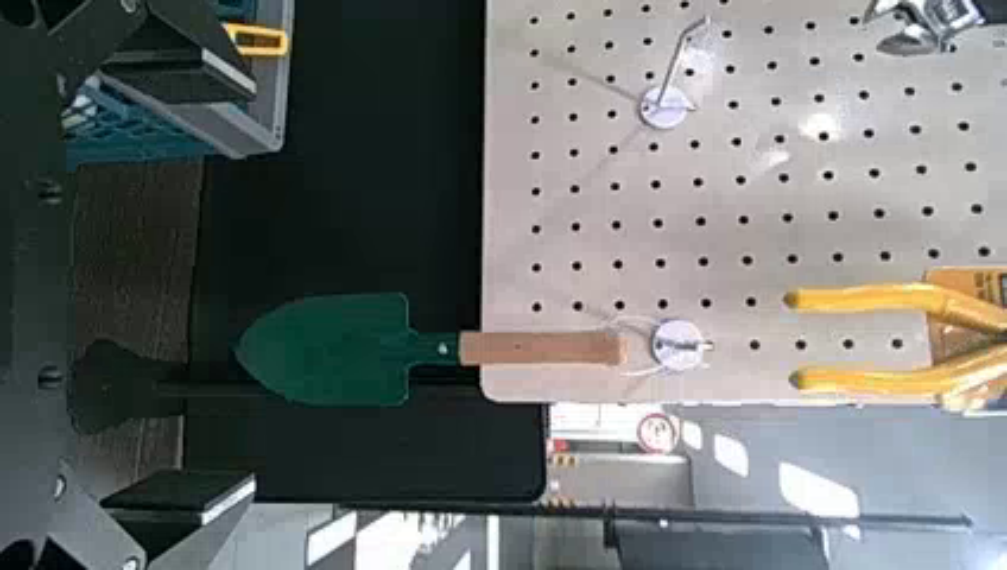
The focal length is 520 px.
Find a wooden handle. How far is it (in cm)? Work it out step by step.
Pixel: (597, 347)
Edge pixels: (459, 347), (623, 347)
Span in pixels = 623 - 459 = 164 px
Real span: about 8.7 cm
Depth = focal length * real span / span in pixels = 520 * 8.7 / 164 = 27.6 cm
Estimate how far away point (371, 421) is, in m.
0.411
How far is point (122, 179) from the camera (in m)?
0.376
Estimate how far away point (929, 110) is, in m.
0.349
